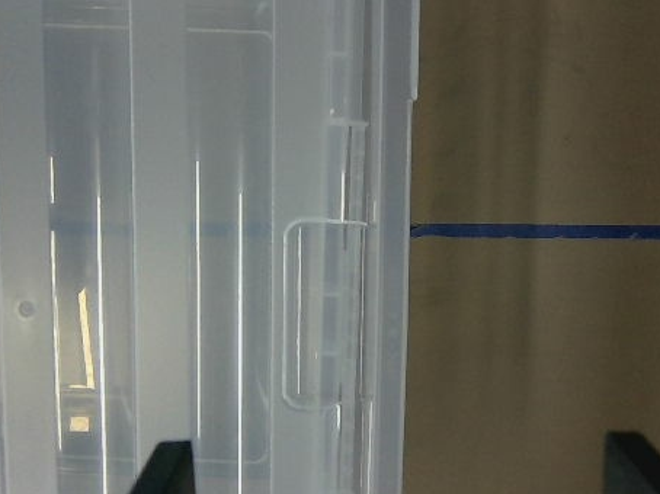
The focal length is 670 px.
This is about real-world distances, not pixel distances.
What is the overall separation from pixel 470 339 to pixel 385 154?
248 mm

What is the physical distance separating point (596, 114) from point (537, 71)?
0.171 feet

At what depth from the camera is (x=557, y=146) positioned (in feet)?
1.526

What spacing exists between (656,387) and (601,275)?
9.6 cm

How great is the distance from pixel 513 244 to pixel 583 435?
15.4 cm

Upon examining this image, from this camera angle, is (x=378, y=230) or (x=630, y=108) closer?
(x=378, y=230)

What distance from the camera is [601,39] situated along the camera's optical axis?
452 mm

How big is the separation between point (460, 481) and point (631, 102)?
0.302 meters

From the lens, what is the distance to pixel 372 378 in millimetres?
301

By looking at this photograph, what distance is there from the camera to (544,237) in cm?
47.7

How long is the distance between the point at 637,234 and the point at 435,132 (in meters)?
0.164

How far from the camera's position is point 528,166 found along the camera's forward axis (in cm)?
46.8

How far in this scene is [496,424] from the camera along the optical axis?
0.501 metres

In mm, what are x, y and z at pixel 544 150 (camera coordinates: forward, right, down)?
(466, 151, -68)

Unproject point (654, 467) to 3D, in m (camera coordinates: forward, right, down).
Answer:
(0.129, 0.062, 0.042)

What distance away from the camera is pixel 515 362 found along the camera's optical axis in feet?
1.616

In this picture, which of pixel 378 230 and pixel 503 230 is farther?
pixel 503 230

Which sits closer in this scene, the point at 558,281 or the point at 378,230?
the point at 378,230

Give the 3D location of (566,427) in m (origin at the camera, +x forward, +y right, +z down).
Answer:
(0.501, 0.175, 0.134)

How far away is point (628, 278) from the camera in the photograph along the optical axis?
18.96 inches

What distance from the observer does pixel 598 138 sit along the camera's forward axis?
0.464 m
